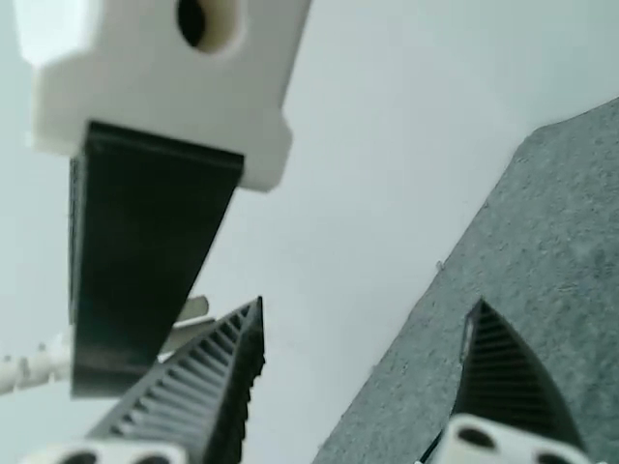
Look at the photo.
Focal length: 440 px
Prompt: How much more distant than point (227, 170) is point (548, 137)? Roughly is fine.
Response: Along the optical axis, point (548, 137) is offset behind point (227, 170) by 635 mm.

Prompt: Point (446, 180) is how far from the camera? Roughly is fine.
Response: The distance between the lens and point (446, 180) is 688 mm.

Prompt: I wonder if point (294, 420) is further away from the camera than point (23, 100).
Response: Yep.

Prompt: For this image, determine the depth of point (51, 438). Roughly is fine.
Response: In this image, the depth of point (51, 438) is roughly 443 mm.

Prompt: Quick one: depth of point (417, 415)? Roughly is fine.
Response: As far as I can tell, point (417, 415) is 457 mm from the camera.

